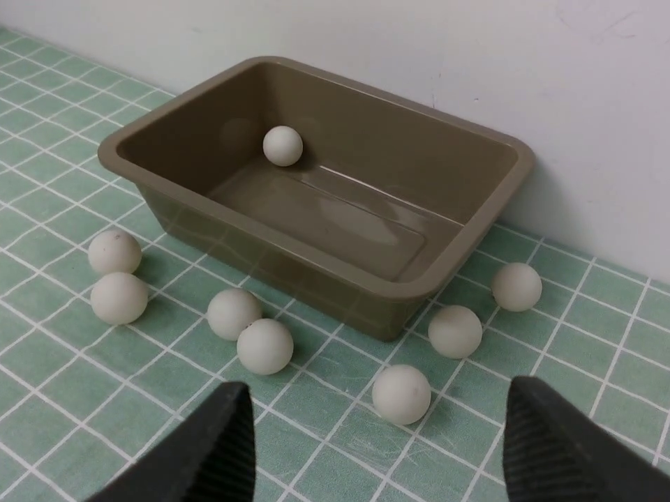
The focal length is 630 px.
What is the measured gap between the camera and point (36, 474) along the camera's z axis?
0.354m

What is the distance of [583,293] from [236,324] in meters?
0.251

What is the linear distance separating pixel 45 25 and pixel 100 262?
43.2cm

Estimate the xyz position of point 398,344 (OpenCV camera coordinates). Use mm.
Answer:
(42, 62, 415)

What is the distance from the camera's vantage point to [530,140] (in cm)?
47.5

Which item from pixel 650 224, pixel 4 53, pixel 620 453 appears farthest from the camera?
pixel 4 53

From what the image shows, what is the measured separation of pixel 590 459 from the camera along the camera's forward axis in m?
0.082

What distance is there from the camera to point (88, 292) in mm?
444

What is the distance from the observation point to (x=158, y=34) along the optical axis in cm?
64.2

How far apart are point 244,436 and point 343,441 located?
27.3 cm

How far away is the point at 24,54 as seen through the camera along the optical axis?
27.26 inches

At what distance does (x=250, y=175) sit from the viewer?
0.560 meters

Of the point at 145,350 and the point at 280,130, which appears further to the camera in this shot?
the point at 280,130

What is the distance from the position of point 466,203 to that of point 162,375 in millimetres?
261

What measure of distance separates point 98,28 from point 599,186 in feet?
1.746

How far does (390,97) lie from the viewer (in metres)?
0.491

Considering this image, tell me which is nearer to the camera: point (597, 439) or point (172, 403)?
point (597, 439)

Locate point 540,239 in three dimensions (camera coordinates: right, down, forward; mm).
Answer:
(164, -9, 499)

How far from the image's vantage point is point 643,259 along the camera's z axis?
484 millimetres

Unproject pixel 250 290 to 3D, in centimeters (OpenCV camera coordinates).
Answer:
(-6.0, 2.8, 44.8)

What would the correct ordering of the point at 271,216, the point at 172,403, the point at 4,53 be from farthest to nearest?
the point at 4,53 → the point at 271,216 → the point at 172,403

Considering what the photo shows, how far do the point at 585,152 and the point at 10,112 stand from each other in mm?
515

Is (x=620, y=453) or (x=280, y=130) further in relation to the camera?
(x=280, y=130)
